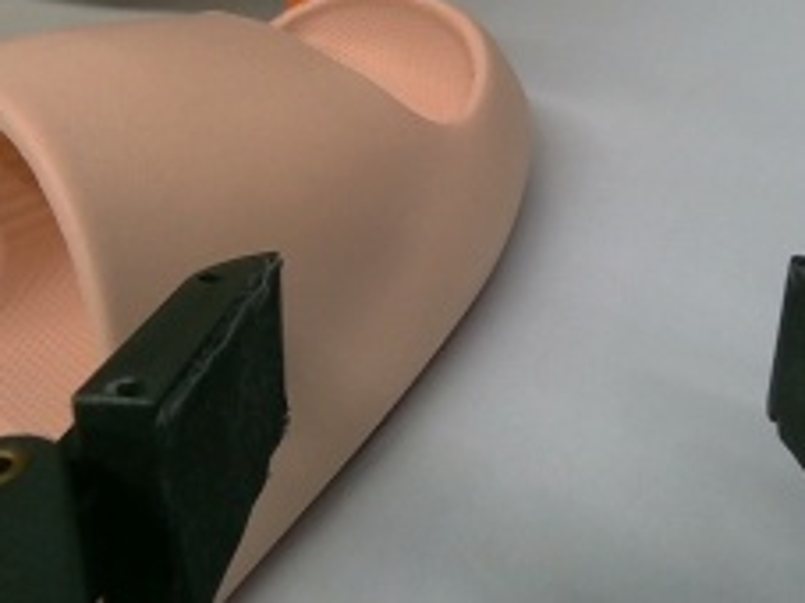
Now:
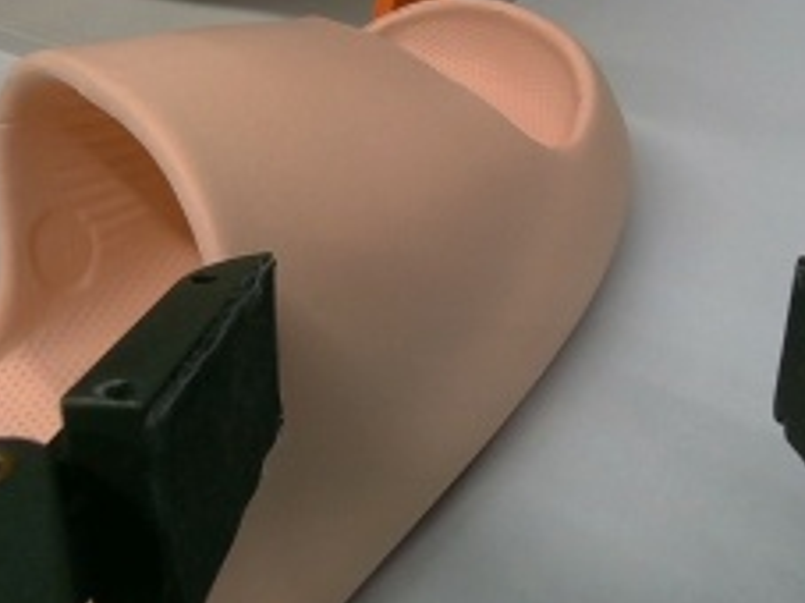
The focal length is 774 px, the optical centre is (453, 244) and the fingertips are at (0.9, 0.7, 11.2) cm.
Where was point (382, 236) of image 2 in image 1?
[258, 215]
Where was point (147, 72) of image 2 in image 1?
[19, 71]
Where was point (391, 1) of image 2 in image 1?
out of view
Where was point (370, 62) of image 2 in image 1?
[257, 49]
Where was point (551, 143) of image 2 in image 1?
[441, 120]
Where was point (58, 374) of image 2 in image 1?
out of view
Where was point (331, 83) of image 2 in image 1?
[208, 71]
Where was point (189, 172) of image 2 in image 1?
[55, 167]
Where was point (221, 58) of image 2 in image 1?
[97, 52]
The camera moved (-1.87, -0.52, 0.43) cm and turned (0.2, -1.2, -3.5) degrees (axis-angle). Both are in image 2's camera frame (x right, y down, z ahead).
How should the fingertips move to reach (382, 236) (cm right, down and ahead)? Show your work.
Match in image 1: (258, 215)
Lens distortion: small
Without the rotation = (258, 215) rotated by (-0.2, 1.2, 3.5) degrees = (277, 207)
Shift in x = 277 - 382 = -105 px
Pixels from centre = 277 - 453 = -176 px
Depth = (focal length × move right - pixels from centre × move ahead) / shift = (774 × (-1.87) - (-176) × 0.43) / (-105) = (-1447.38 - (-75.68)) / (-105) = -1371.7 / (-105) = 13.1 cm
Right of the camera = (x - centre x) × depth / focal length = (382 - 453) × 13.1 / 774 = -1.2 cm
Down from the camera = (y - centre y) × depth / focal length = (236 - 244) × 13.1 / 774 = -0.1 cm
From the fingertips = (right, down, depth) - fingertips = (-1.2, -0.1, 13.1) - (0.9, 0.7, 11.2) = (-2.1, -0.8, 1.9) cm
Would the fingertips close on that exact spot? no
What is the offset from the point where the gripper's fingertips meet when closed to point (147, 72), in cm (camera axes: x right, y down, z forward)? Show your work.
Match in image 1: (19, 71)
Lens distortion: small
Without the rotation = (19, 71) rotated by (-0.2, 1.2, 3.5) degrees = (51, 50)
Shift in x = 51 - 147 = -96 px
Pixels from centre = 51 - 453 = -402 px
Depth = (focal length × move right - pixels from centre × move ahead) / shift = (774 × (-1.87) - (-402) × 0.43) / (-96) = (-1447.38 - (-172.86)) / (-96) = -1274.52 / (-96) = 13.3 cm
Right of the camera = (x - centre x) × depth / focal length = (147 - 453) × 13.3 / 774 = -5.3 cm
Down from the camera = (y - centre y) × depth / focal length = (72 - 244) × 13.3 / 774 = -3.0 cm
From the fingertips = (right, down, depth) - fingertips = (-5.3, -3.0, 13.3) - (0.9, 0.7, 11.2) = (-6.2, -3.7, 2.1) cm
Would the fingertips close on that exact spot? no
